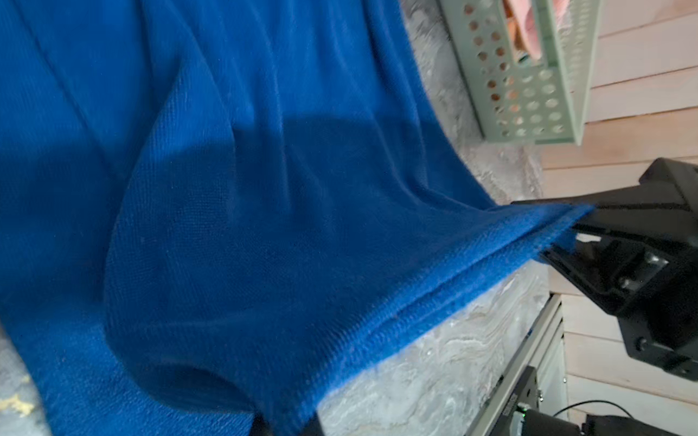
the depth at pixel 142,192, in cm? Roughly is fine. Depth: 12 cm.
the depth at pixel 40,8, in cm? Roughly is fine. Depth: 10 cm.
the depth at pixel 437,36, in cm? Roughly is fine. Depth: 34 cm.
